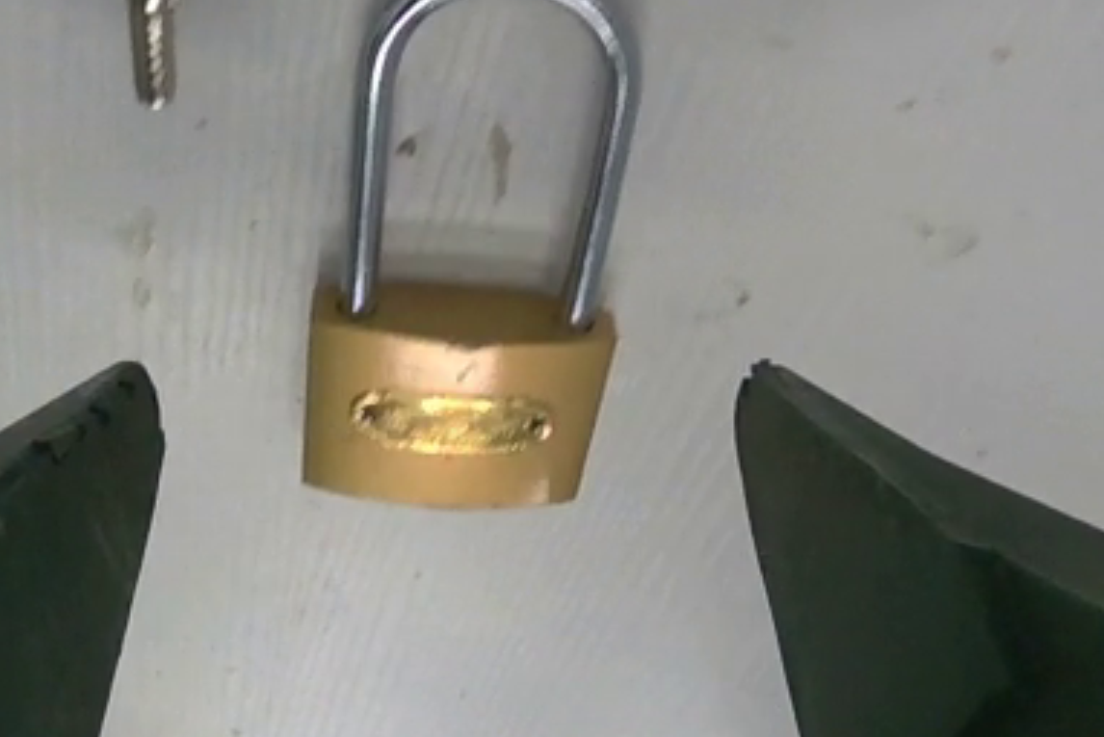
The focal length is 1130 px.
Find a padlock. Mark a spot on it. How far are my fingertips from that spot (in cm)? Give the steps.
Where the fingertips would meet: at (449, 384), depth: about 14.9 cm
Padlock: at (452, 394), depth: about 21.1 cm
Ahead = object depth - fingertip depth = 21.1 - 14.9 = 6.2 cm
Right of the fingertips: about 0.0 cm
Down from the fingertips: about 0.9 cm
Total distance = sqrt(ahead^2 + right^2 + down^2) = sqrt(6.2^2 + 0.0^2 + 0.9^2) = 6.3 cm
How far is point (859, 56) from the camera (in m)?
0.19
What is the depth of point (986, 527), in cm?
9.0
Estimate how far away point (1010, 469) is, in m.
0.25
